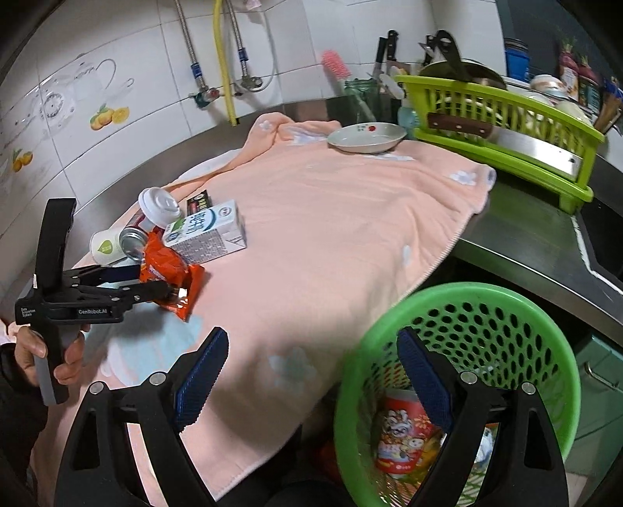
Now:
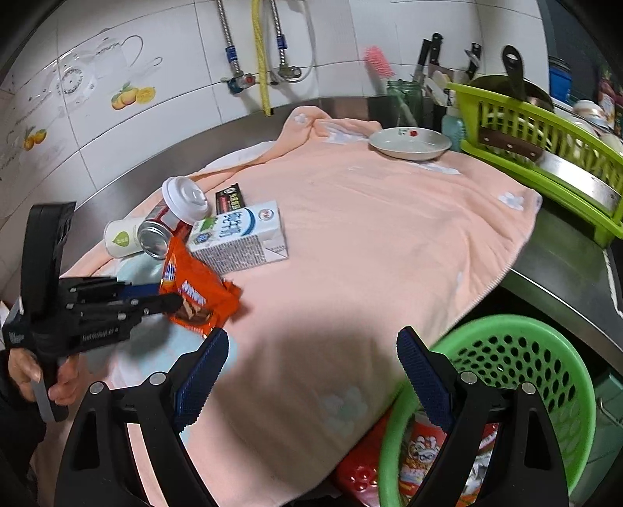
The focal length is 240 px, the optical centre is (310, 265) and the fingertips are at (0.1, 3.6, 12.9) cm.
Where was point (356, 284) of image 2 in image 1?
[304, 265]
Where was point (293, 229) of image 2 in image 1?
[252, 224]
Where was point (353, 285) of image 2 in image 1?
[302, 266]
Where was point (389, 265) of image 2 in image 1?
[335, 246]
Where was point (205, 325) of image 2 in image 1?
[177, 304]
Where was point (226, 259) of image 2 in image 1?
[193, 252]
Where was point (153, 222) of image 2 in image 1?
[132, 228]
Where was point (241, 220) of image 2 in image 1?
[205, 218]
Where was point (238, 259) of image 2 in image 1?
[204, 252]
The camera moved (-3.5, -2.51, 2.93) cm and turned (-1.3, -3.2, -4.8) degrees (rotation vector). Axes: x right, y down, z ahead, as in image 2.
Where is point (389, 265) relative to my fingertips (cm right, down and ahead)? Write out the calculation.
Same point in image 1: (335, 246)
Lens distortion: too large to triangulate
Depth by eye ≈ 22.6 cm
Right of the camera ≈ 7.7 cm
Down from the camera ≈ 0.0 cm
Offset = (right, down, depth) − fingertips = (7.7, 0.0, 22.6) − (0.1, 3.6, 12.9) = (7.6, -3.6, 9.7) cm
Between the fingers? no
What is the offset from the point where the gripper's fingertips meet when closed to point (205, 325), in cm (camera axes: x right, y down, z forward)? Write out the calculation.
Same point in image 1: (177, 304)
Lens distortion: significant, but it mostly cancels in the depth
Corrected for the turn = (177, 304) rotated by (1.3, 3.2, 4.8) degrees = (192, 287)
Disparity in y = 287 − 325 = -38 px
Pixels from centre = 287 − 265 = 22 px
Depth = (focal length × move down − pixels from centre × move ahead) / disparity = (240 × (-2.51) − 22 × 2.93) / (-38) = (-602.4 − 64.46) / (-38) = -666.86 / (-38) = 17.5 cm
Right of the camera ≈ -8.4 cm
Down from the camera ≈ 4.8 cm
Offset = (right, down, depth) − fingertips = (-8.4, 4.8, 17.5) − (0.1, 3.6, 12.9) = (-8.5, 1.2, 4.6) cm
Between the fingers? no
